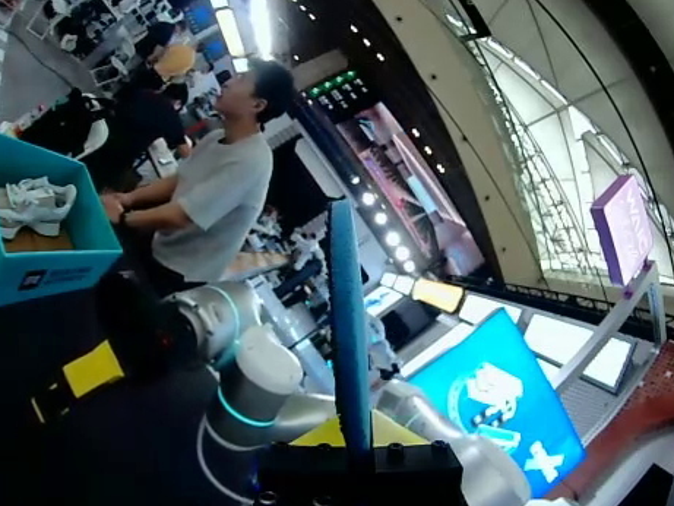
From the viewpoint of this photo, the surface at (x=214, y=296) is 15 inches away.
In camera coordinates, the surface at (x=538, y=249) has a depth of 219 inches.
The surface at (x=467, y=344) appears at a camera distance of 48 inches.
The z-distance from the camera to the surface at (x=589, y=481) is 42 inches.
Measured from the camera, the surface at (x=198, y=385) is 31 inches away.
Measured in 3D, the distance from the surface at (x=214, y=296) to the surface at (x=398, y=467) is 14 inches.
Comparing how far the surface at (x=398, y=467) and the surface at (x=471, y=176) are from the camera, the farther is the surface at (x=471, y=176).
